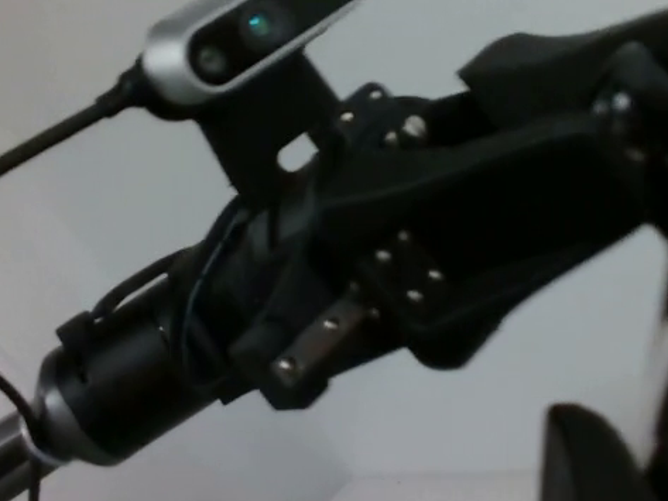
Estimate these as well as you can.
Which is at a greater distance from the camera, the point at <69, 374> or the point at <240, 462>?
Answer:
point at <240, 462>
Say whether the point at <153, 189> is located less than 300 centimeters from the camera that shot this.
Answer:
Yes.
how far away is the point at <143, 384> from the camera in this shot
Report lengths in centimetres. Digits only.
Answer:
33.3
